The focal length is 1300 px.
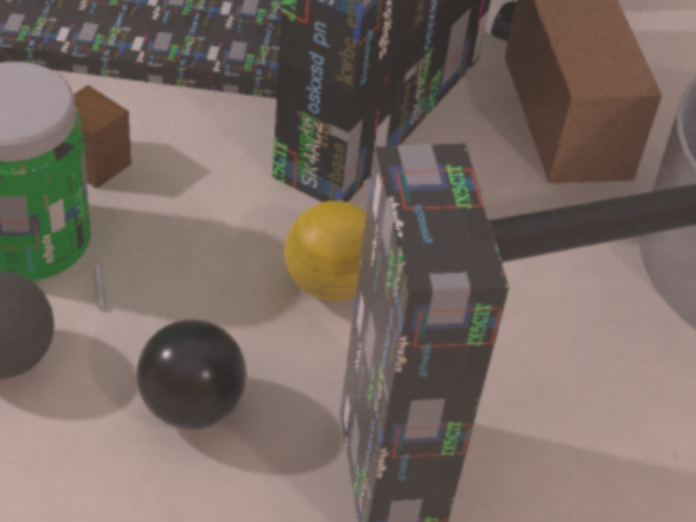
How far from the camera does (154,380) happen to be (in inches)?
25.27

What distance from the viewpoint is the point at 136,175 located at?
80.2cm

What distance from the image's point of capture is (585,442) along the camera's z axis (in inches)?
27.30

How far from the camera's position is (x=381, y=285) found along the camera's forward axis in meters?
0.552

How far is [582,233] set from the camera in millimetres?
648

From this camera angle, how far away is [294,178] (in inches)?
31.44

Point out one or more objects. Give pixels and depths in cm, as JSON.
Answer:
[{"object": "book", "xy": [128, 2], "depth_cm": 89.6}, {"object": "box", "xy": [419, 341], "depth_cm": 52.1}, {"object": "jar", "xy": [18, 170], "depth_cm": 66.8}]

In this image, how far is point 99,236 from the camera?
0.764 m

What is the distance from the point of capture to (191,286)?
743 mm

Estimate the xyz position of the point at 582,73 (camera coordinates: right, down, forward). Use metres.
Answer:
(0.141, -0.113, 0.792)
